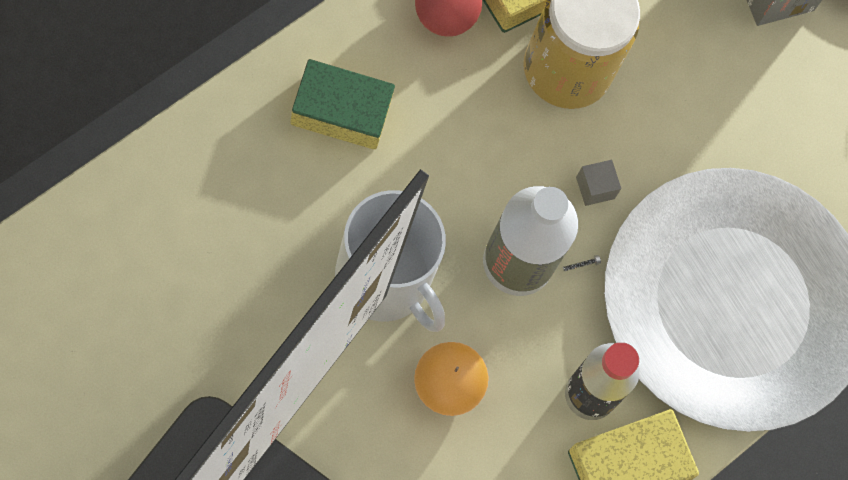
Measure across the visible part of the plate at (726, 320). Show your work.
Physical size ≈ 25.2 cm
Opposite edges: (726, 168), (726, 428)
Size in the image = 428 − 168 = 260 px
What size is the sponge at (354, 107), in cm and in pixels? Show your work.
Physical size ≈ 8.4 cm
Opposite edges: (298, 91), (385, 117)
Size in the image = √((385 − 298)² + (117 − 91)²) = 91 px
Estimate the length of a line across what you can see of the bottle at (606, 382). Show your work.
Physical size ≈ 4.7 cm
Opposite edges: (583, 361), (623, 398)
Size in the image = √((623 − 583)² + (398 − 361)²) = 54 px
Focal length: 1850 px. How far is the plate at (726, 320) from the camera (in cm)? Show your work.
Distance = focal length × physical size ÷ size in the image = 1850 × 25.2 ÷ 260 = 179.3 cm
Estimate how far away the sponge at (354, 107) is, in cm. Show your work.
Distance = focal length × physical size ÷ size in the image = 1850 × 8.4 ÷ 91 = 170.8 cm
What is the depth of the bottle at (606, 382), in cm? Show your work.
Distance = focal length × physical size ÷ size in the image = 1850 × 4.7 ÷ 54 = 161.0 cm
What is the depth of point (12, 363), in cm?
164.6
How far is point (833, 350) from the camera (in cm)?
172.8
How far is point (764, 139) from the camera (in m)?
1.801
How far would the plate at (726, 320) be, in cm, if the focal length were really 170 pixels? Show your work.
Distance = focal length × physical size ÷ size in the image = 170 × 25.2 ÷ 260 = 16.5 cm
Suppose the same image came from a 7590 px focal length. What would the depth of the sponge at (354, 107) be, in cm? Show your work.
Distance = focal length × physical size ÷ size in the image = 7590 × 8.4 ÷ 91 = 700.6 cm
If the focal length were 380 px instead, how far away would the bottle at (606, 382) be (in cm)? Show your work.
Distance = focal length × physical size ÷ size in the image = 380 × 4.7 ÷ 54 = 33.1 cm
